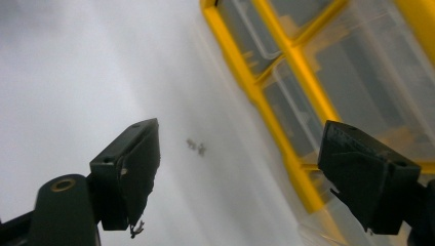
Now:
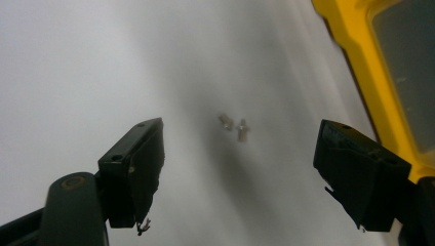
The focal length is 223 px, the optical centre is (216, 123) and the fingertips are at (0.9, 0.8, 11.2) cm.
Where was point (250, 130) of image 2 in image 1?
[206, 149]
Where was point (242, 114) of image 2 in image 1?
[201, 139]
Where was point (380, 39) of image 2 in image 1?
[267, 99]
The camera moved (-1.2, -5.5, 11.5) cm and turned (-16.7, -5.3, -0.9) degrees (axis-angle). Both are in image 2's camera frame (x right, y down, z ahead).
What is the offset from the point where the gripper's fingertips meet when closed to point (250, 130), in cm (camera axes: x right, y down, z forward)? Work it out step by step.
Match in image 1: (206, 149)
Lens distortion: small
Corrected for the turn = (206, 149) rotated by (16.7, 5.3, 0.9) degrees = (227, 83)
Disparity in y = 83 - 130 = -47 px
Pixels from centre = 83 - 123 = -40 px
Depth = (focal length × move down - pixels from centre × move ahead) / disparity = (223 × (-5.5) - (-40) × 11.5) / (-47) = (-1226.5 - (-460)) / (-47) = -766.5 / (-47) = 16.3 cm
Right of the camera = (x - centre x) × depth / focal length = (250 - 216) × 16.3 / 223 = 2.5 cm
Down from the camera = (y - centre y) × depth / focal length = (130 - 123) × 16.3 / 223 = 0.5 cm
Offset = (right, down, depth) - fingertips = (2.5, 0.5, 16.3) - (0.9, 0.8, 11.2) = (1.6, -0.3, 5.1) cm
Between the fingers? no
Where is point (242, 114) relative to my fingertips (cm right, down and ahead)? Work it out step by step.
Match in image 1: (201, 139)
Lens distortion: small
Corrected for the turn = (201, 139) rotated by (16.7, 5.3, 0.9) degrees = (222, 73)
Disparity in y = 73 - 114 = -41 px
Pixels from centre = 73 - 123 = -50 px
Depth = (focal length × move down - pixels from centre × move ahead) / disparity = (223 × (-5.5) - (-50) × 11.5) / (-41) = (-1226.5 - (-575)) / (-41) = -651.5 / (-41) = 15.9 cm
Right of the camera = (x - centre x) × depth / focal length = (242 - 216) × 15.9 / 223 = 1.9 cm
Down from the camera = (y - centre y) × depth / focal length = (114 - 123) × 15.9 / 223 = -0.6 cm
Offset = (right, down, depth) - fingertips = (1.9, -0.6, 15.9) - (0.9, 0.8, 11.2) = (1.0, -1.4, 4.7) cm
Between the fingers? no
